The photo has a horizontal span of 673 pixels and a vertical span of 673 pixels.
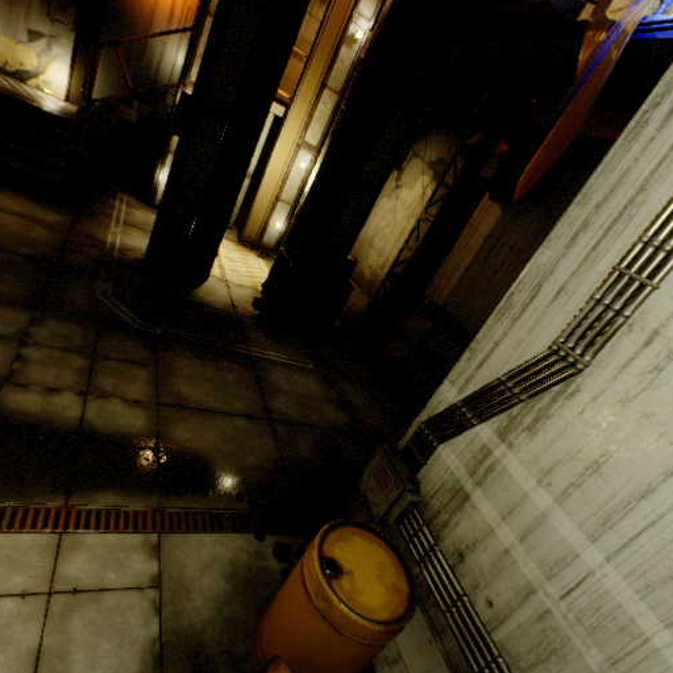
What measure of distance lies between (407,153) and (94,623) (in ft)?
39.3

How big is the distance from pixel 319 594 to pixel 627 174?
11.8 ft

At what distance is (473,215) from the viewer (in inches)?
365

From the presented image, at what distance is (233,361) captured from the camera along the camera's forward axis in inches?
258

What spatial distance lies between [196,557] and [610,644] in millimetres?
3052

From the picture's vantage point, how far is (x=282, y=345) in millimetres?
7823

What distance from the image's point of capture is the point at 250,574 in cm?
363

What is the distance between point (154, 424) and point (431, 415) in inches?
119

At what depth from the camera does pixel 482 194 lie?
9206mm

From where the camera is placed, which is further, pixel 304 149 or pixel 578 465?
pixel 304 149

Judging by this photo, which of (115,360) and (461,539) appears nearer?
(461,539)

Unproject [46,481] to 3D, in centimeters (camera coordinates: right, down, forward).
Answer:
(-251, 126, 347)

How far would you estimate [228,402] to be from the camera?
5.61 m

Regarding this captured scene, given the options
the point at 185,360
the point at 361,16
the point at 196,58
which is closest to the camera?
the point at 185,360

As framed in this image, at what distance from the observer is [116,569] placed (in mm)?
3132

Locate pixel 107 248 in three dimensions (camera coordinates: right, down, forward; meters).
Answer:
(-4.32, -1.63, 7.86)

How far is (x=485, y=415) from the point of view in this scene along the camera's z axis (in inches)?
142

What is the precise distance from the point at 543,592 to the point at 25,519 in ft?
12.8

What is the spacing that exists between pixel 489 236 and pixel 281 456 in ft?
20.5

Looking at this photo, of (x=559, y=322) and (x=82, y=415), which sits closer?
(x=559, y=322)

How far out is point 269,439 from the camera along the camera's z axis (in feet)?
17.6

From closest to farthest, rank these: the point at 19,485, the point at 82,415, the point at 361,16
the point at 19,485 → the point at 82,415 → the point at 361,16

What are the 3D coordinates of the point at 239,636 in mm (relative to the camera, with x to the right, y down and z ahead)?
(-767, 2363, 3139)
